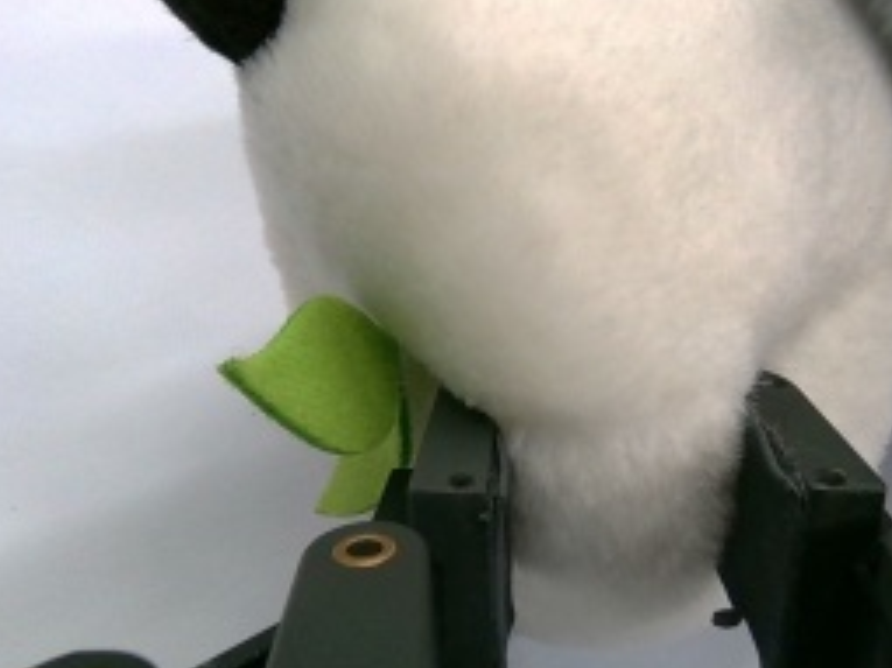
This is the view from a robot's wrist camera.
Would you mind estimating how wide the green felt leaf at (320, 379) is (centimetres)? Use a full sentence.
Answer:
The green felt leaf at (320, 379) is roughly 1.9 cm across.
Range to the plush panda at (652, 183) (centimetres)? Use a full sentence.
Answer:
The depth of the plush panda at (652, 183) is 8.0 cm.
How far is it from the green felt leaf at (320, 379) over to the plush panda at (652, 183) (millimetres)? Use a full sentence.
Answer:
The vector from the green felt leaf at (320, 379) to the plush panda at (652, 183) has a length of 42 mm.
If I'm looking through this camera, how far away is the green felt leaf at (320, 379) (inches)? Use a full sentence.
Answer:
Relative to the camera, the green felt leaf at (320, 379) sits at a depth of 3.4 in.
